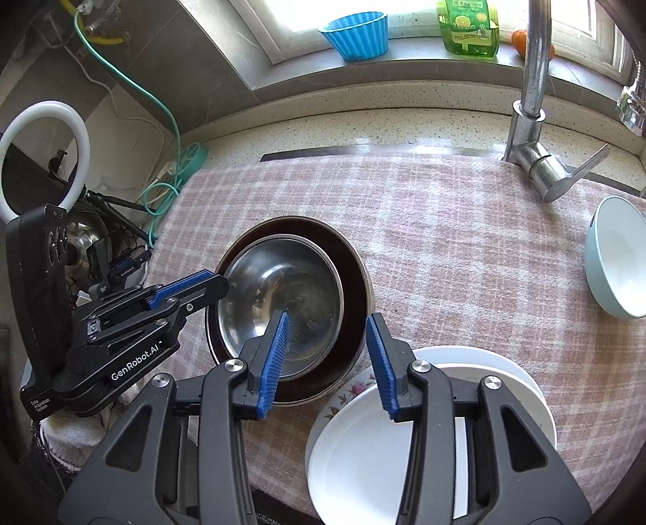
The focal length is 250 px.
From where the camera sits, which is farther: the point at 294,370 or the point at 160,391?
the point at 294,370

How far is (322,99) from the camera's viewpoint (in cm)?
37.8

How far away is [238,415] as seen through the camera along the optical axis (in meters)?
0.06

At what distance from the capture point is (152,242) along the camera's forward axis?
1.565 feet

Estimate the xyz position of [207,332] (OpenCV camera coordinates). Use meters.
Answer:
(-0.100, 0.066, 0.189)

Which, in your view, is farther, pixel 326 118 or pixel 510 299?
pixel 326 118

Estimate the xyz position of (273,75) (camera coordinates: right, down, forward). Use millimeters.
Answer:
(-104, -364, 398)

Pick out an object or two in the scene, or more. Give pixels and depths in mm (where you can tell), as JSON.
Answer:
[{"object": "speckled stone counter", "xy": [363, 125], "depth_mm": 359}, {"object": "dark bowl", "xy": [351, 258], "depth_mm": 163}, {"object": "pale blue bowl", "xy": [617, 258]}, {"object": "pink plaid cloth", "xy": [444, 242], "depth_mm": 212}]

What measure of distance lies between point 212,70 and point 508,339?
60.6cm

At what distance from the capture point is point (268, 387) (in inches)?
2.99

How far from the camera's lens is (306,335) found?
197 millimetres

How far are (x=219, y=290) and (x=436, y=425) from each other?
0.554 ft

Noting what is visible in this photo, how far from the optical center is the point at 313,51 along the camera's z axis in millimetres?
382

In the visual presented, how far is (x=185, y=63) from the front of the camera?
0.33 meters

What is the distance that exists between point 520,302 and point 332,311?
0.16m

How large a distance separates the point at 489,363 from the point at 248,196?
1.141 ft

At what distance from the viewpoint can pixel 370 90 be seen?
33.2 cm

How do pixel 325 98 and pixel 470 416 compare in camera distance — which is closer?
pixel 470 416
